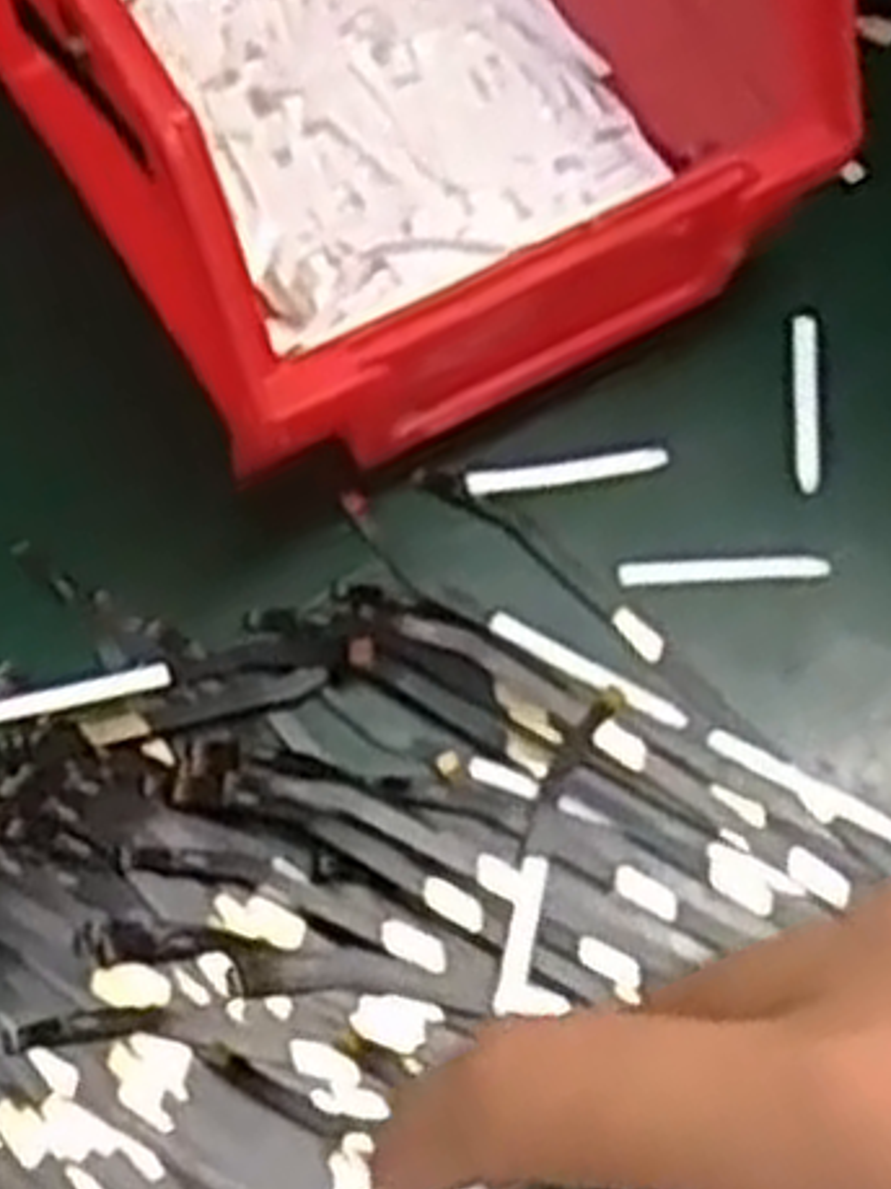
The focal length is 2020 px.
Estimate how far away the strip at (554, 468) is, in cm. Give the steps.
Endpoints: (463, 486), (669, 459)
Actual size ≈ 3.2 cm
Apparent size = √((669 − 463)² + (486 − 459)²) = 208 px
Depth = focal length × actual size / apparent size = 2020 × 3.2 / 208 = 31.1 cm
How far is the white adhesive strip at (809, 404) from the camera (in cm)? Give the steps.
Endpoints: (804, 313), (809, 496)
Actual size ≈ 2.9 cm
Apparent size = √((809 − 804)² + (496 − 313)²) = 183 px
Depth = focal length × actual size / apparent size = 2020 × 2.9 / 183 = 32.0 cm
